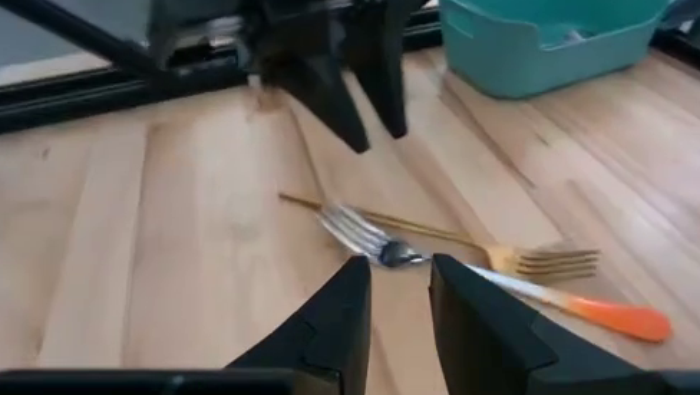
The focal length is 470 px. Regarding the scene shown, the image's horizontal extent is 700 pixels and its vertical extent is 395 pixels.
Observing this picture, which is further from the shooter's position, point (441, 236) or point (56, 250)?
point (56, 250)

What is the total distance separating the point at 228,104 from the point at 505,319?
434 mm

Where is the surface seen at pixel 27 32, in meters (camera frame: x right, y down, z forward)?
(-0.395, -0.203, 0.574)

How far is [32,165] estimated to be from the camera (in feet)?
1.355

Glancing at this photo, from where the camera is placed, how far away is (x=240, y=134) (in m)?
0.422

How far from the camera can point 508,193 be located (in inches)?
13.02

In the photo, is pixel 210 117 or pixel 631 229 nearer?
pixel 631 229

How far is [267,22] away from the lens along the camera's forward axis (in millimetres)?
217

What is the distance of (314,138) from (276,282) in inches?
6.19

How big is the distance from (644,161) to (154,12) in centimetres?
34.3

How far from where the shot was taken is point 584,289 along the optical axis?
264mm

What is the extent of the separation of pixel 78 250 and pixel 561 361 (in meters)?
0.342

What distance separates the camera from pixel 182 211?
13.68 inches

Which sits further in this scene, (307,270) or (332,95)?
(307,270)

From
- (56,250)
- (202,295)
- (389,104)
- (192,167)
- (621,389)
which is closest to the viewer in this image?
(621,389)

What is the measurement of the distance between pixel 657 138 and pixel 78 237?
1.469ft

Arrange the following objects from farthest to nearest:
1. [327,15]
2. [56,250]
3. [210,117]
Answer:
[210,117] > [56,250] > [327,15]

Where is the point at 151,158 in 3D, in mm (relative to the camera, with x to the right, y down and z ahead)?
(-171, -33, 404)

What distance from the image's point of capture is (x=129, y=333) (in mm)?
269

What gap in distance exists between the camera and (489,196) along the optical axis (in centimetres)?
33.0

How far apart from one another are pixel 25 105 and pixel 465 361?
522 millimetres

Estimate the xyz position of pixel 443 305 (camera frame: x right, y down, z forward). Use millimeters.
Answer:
(20, 23, 97)

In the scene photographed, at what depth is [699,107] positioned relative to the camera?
0.392m
